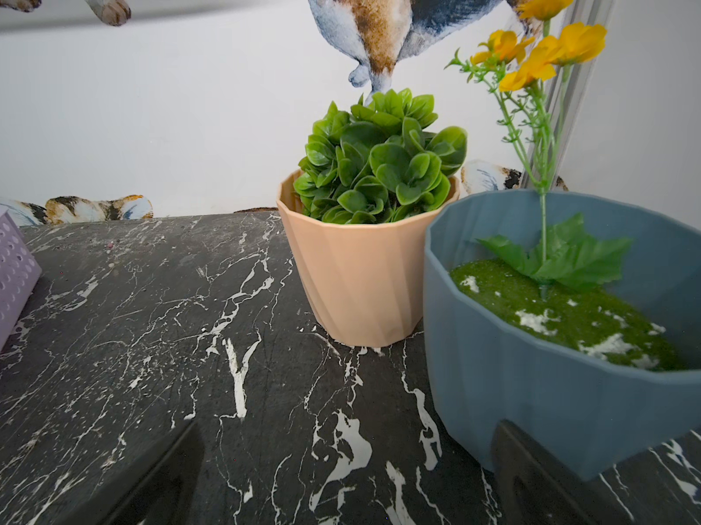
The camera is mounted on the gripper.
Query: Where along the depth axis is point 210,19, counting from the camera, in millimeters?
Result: Approximately 385 mm.
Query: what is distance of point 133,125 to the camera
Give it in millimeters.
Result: That's 454 mm.
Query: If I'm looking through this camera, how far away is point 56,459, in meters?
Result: Close to 0.199 m.
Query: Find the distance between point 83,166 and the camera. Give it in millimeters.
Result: The camera is 489 mm from point 83,166.
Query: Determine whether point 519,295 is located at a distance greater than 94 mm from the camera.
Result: Yes.
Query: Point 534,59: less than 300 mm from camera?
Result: Yes.
